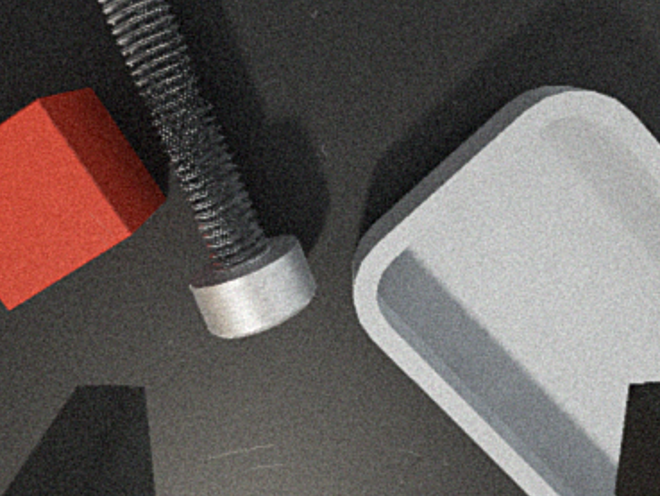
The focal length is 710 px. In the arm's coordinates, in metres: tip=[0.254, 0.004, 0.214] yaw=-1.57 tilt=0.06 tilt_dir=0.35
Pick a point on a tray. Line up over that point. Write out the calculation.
Tray: at (596, 314)
Where the gripper would land: (357, 227)
Error right in the image ≈ 0.083 m
Error up in the image ≈ -0.030 m
Image right, in the arm's axes = (cos(yaw), sin(yaw)) = (cos(-1.57), sin(-1.57)) = (0.001, -1.000)
Image up, in the arm's axes = (-sin(yaw), cos(yaw)) = (1.000, 0.001)
Move = error right × image right + error up × image up = 0.083 × (0.001, -1.000) + (-0.030) × (1.000, 0.001) = (-0.030, -0.083) m
New position = tip + move = (0.254, 0.004) + (-0.030, -0.083) = (0.224, -0.079) m
Distance to move = √((-0.030)² + (-0.083)²) = 0.088 m
Lined up already (within 0.02 m)? 0.088 ≥ 0.02, so no
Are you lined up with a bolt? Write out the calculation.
Bolt: at (236, 244)
Where the gripper would land: (357, 227)
Error right in the image ≈ -0.039 m
Error up in the image ≈ 0.002 m
Image right, in the arm's axes = (cos(yaw), sin(yaw)) = (cos(-1.57), sin(-1.57)) = (0.001, -1.000)
Image up, in the arm's axes = (-sin(yaw), cos(yaw)) = (1.000, 0.001)
Move = error right × image right + error up × image up = -0.039 × (0.001, -1.000) + 0.002 × (1.000, 0.001) = (0.002, 0.039) m
New position = tip + move = (0.254, 0.004) + (0.002, 0.039) = (0.256, 0.043) m
Distance to move = √(0.002² + 0.039²) = 0.039 m
Lined up (within 0.02 m)? 0.039 ≥ 0.02, so no
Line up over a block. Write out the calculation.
Block: at (42, 194)
Where the gripper would land: (357, 227)
Error right in the image ≈ -0.091 m
Error up in the image ≈ 0.023 m
Image right, in the arm's axes = (cos(yaw), sin(yaw)) = (cos(-1.57), sin(-1.57)) = (0.001, -1.000)
Image up, in the arm's axes = (-sin(yaw), cos(yaw)) = (1.000, 0.001)
Move = error right × image right + error up × image up = -0.091 × (0.001, -1.000) + 0.023 × (1.000, 0.001) = (0.023, 0.091) m
New position = tip + move = (0.254, 0.004) + (0.023, 0.091) = (0.277, 0.095) m
Distance to move = √(0.023² + 0.091²) = 0.094 m
Lined up already (within 0.02 m)? 0.094 ≥ 0.02, so no
